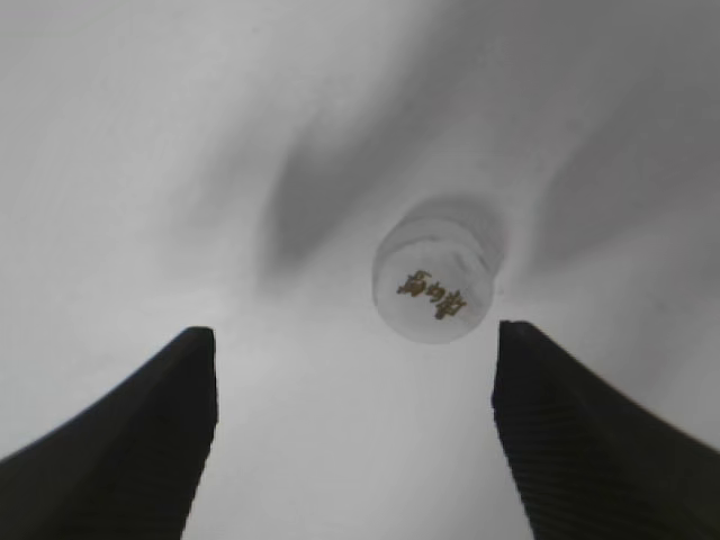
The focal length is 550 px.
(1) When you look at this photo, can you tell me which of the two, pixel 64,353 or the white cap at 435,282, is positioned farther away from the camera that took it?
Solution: pixel 64,353
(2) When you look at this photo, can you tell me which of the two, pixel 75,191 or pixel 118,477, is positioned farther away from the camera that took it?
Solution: pixel 75,191
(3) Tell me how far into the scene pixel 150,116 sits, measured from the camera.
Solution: 12.4 centimeters
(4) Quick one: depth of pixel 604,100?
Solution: 11.5 centimeters
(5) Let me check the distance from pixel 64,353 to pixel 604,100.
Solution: 15.1 centimeters
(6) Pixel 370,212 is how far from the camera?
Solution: 13.0 centimeters
